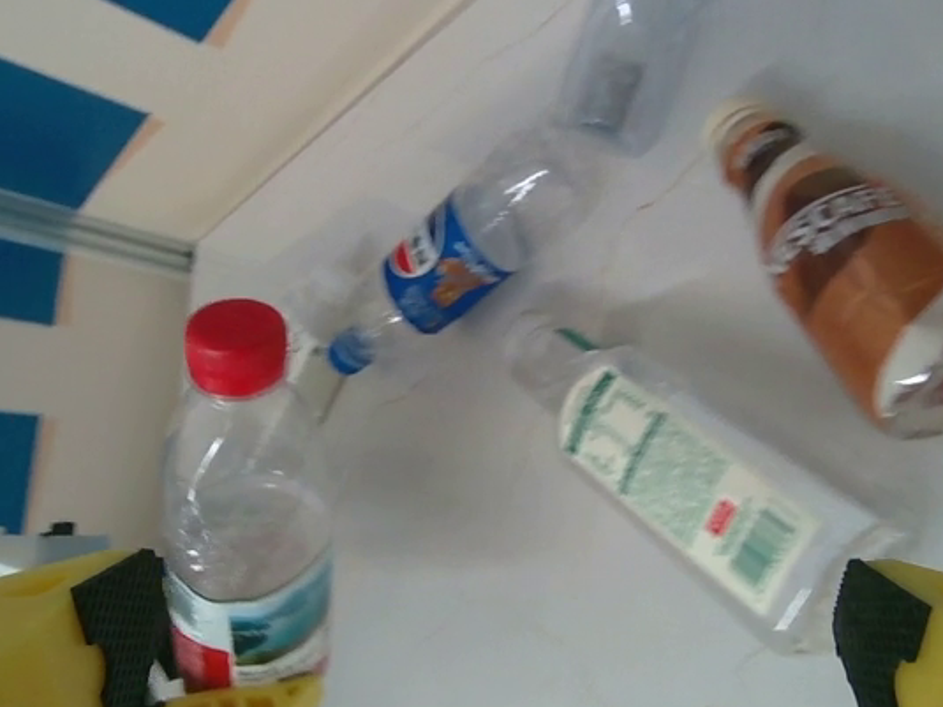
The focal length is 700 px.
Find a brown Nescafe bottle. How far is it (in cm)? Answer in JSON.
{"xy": [926, 334], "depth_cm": 20.5}
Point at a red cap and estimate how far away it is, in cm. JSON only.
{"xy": [237, 346], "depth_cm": 20.9}
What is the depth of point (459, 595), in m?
0.421
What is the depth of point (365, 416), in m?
0.529
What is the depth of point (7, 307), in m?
0.792
